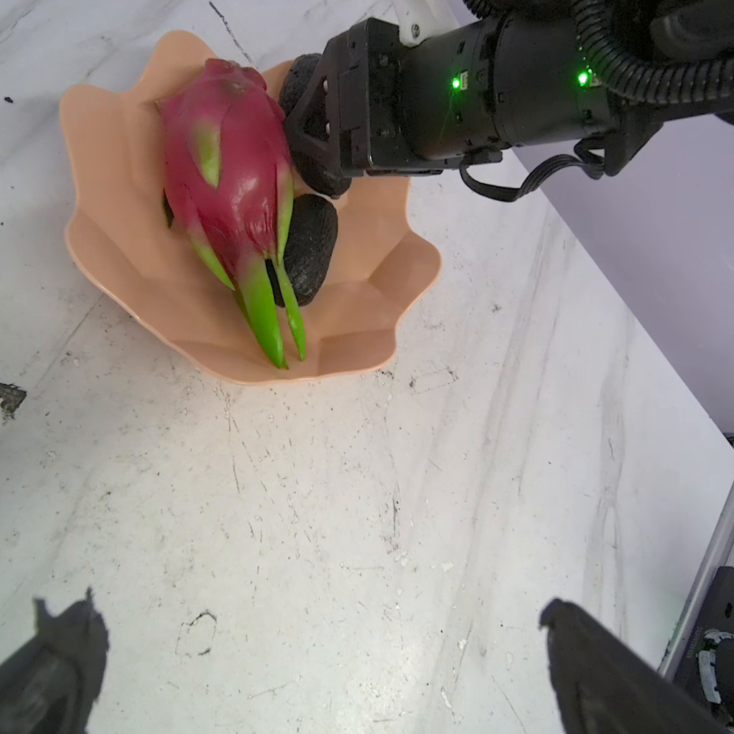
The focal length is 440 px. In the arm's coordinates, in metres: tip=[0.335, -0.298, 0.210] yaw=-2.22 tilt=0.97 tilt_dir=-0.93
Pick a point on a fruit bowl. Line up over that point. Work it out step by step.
Fruit bowl: at (135, 256)
Spot straight below the gripper: (209, 613)
Gap right in the picture ≈ -0.071 m
Gap up in the picture ≈ 0.188 m
Picture right, in the arm's axes = (cos(yaw), sin(yaw)) = (cos(-2.22), sin(-2.22)) = (-0.605, -0.797)
Picture up, in the arm's axes = (-sin(yaw), cos(yaw)) = (0.797, -0.605)
Move = gap right · picture right + gap up · picture up = -0.071 · (-0.605, -0.797) + 0.188 · (0.797, -0.605) = (0.193, -0.057) m
Goal = tip + move = (0.335, -0.298) + (0.193, -0.057) = (0.528, -0.355) m
Length of the move = √(0.193² + (-0.057)²) = 0.201 m
Lined up to begin with (within 0.02 m)? 0.201 ≥ 0.02, so no
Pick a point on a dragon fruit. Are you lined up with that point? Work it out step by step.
Dragon fruit: at (228, 160)
Spot straight below the gripper: (209, 613)
Gap right in the picture ≈ -0.027 m (measured parallel to the ground, though from here the point appears right of the landing spot)
Gap up in the picture ≈ 0.219 m
Picture right, in the arm's axes = (cos(yaw), sin(yaw)) = (cos(-2.22), sin(-2.22)) = (-0.605, -0.797)
Picture up, in the arm's axes = (-sin(yaw), cos(yaw)) = (0.797, -0.605)
Move = gap right · picture right + gap up · picture up = -0.027 · (-0.605, -0.797) + 0.219 · (0.797, -0.605) = (0.191, -0.111) m
Goal = tip + move = (0.335, -0.298) + (0.191, -0.111) = (0.526, -0.409) m
Length of the move = √(0.191² + (-0.111)²) = 0.221 m
Lined up (within 0.02 m)? 0.221 ≥ 0.02, so no
